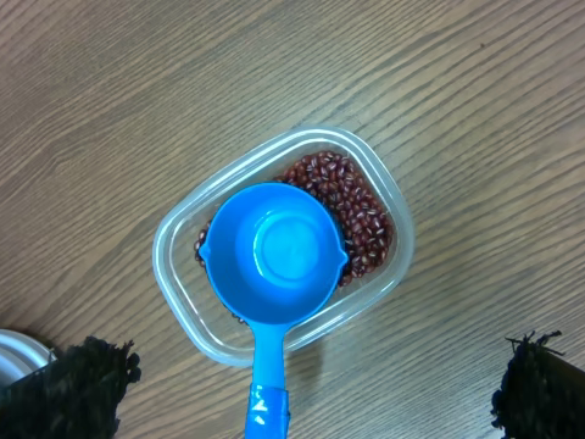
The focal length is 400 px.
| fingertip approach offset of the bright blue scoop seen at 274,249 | 16.6 centimetres |
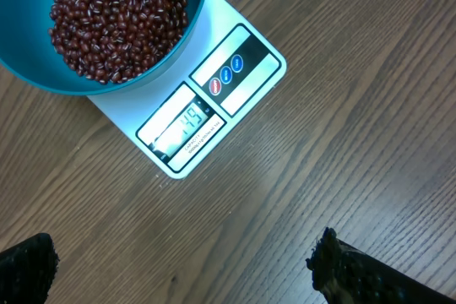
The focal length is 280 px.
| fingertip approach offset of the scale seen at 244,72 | 18.7 centimetres |
